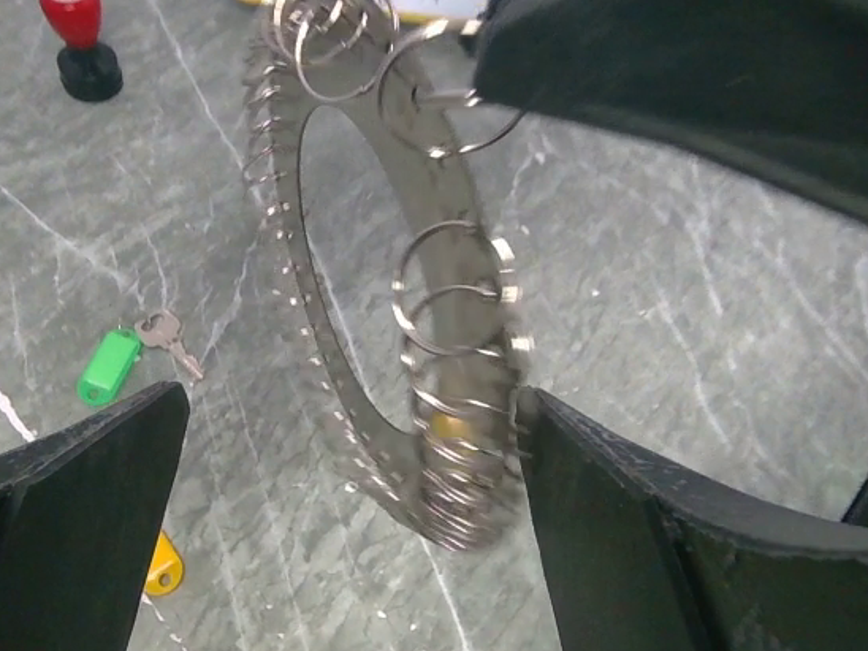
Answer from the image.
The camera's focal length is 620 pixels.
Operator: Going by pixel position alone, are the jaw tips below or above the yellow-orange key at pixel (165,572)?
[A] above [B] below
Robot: A
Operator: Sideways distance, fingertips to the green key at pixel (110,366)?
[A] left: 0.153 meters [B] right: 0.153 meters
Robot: A
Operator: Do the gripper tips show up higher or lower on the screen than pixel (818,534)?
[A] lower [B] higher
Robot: B
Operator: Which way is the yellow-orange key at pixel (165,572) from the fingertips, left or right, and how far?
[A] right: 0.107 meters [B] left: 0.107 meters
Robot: B
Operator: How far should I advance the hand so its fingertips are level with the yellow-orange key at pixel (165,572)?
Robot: 0.023 meters
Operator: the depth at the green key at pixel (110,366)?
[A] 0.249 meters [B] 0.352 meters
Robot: B
